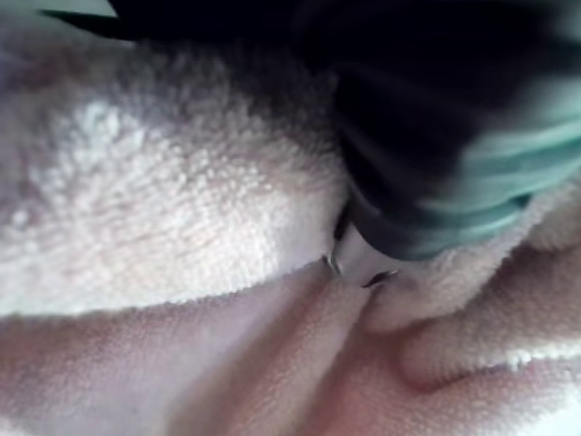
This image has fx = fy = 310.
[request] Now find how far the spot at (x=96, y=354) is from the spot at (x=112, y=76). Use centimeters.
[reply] 7.7 cm.
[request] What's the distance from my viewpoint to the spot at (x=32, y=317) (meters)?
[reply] 0.095 m.
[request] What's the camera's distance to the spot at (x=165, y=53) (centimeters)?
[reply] 8.1 cm.
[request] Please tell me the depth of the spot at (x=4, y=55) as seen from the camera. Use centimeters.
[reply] 7.6 cm.
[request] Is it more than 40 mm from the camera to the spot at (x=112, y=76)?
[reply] Yep.
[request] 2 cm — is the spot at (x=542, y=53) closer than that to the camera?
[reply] Nope.
